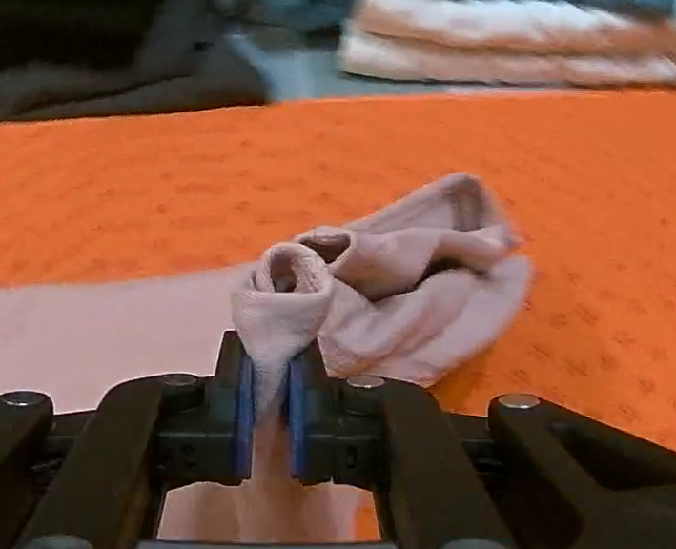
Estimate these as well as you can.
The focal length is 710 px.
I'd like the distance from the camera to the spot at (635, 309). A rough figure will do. Roughly 34 cm.
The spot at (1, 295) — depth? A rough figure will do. Roughly 33 cm.
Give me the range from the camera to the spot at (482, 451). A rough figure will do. Roughly 9 cm.
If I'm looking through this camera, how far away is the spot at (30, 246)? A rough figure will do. Roughly 36 cm.
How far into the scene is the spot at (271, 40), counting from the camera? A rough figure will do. Roughly 53 cm.
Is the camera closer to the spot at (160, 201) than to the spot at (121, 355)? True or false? False.
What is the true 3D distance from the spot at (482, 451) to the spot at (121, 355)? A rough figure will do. Roughly 25 cm.
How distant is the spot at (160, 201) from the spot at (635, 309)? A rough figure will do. Roughly 26 cm.
